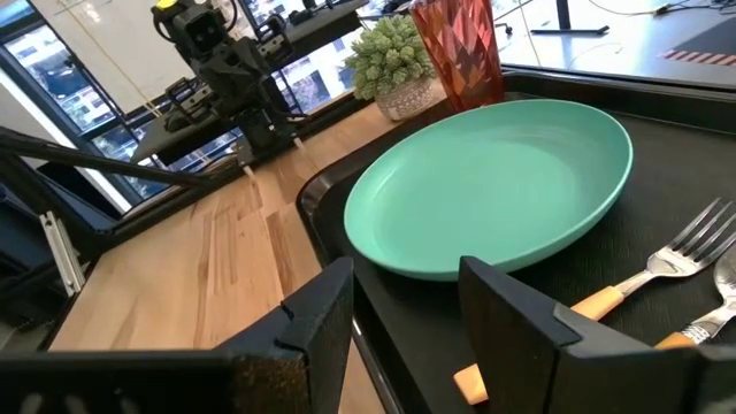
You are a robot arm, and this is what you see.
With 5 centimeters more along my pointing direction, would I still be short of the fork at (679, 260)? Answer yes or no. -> Yes
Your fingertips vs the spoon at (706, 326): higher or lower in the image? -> In the image, the fingertips appear higher than the spoon at (706, 326).
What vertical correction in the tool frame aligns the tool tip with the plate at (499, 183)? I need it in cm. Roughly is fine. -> It's 5 centimeters down.
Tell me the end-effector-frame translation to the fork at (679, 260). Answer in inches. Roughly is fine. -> It's 7 inches right, 2 inches down and 4 inches forward.
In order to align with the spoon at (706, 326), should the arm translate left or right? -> Hmm, right.
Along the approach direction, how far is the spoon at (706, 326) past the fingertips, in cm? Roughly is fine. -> 6 centimeters more.
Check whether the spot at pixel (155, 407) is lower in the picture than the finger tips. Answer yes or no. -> Yes.
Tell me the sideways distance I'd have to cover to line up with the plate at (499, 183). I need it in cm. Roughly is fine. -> Close to 11 centimeters right.
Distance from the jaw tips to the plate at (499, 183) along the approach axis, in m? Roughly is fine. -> 0.25 meters forward.
